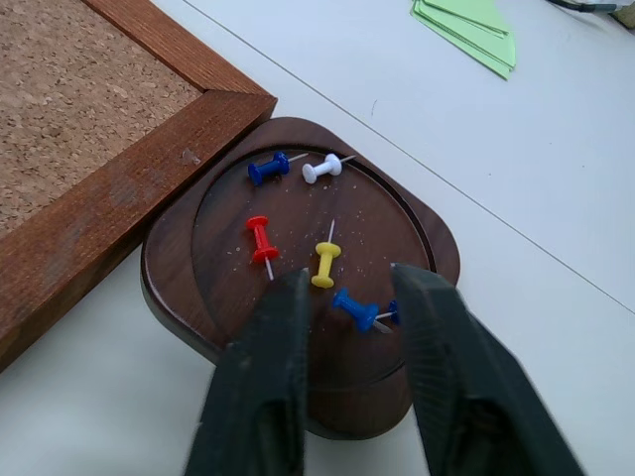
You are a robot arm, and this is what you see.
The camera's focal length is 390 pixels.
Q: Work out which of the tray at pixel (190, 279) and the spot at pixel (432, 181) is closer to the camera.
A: The tray at pixel (190, 279) is the nearer one.
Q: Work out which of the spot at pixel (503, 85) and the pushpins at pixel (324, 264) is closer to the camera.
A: The pushpins at pixel (324, 264) is the nearer one.
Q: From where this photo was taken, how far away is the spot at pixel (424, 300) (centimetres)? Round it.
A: It's about 8 centimetres away.
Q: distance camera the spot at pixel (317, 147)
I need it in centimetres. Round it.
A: 16 centimetres.
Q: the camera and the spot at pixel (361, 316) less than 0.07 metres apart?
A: No.
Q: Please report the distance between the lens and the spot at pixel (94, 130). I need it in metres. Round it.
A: Close to 0.12 metres.
